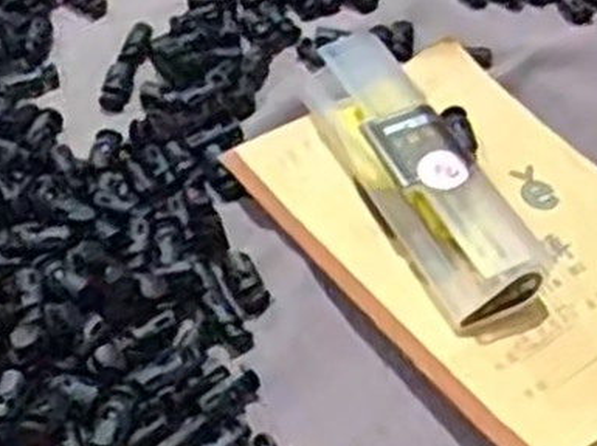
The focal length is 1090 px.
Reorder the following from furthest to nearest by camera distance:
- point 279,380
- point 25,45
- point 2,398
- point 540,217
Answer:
point 25,45, point 540,217, point 279,380, point 2,398

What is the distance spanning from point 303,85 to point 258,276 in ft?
0.367

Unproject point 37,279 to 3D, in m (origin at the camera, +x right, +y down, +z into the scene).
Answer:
(-0.102, 0.022, 0.431)

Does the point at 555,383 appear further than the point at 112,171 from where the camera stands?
No

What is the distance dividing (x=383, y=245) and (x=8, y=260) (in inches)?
6.23

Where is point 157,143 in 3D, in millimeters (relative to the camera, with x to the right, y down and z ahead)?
(-67, -38, 518)

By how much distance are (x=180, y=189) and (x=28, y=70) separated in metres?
0.115

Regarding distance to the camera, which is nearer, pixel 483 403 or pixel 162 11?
pixel 483 403

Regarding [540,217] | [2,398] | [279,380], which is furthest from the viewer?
[540,217]

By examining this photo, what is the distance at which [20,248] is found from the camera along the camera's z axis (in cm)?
44.3

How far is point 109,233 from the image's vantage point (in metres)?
0.461

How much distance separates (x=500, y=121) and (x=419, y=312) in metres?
0.122

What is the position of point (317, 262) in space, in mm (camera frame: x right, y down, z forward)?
(8, 17, 476)

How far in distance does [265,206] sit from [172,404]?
0.372ft

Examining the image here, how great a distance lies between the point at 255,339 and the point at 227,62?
16.2 centimetres

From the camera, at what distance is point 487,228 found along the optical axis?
45.0 cm

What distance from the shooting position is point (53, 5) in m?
0.586

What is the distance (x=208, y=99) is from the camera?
1.737ft

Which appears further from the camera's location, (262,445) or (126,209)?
(126,209)

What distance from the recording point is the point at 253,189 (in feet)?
1.643

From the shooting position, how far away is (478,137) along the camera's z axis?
1.722 ft

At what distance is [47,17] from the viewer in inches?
22.82

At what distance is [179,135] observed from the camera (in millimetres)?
522
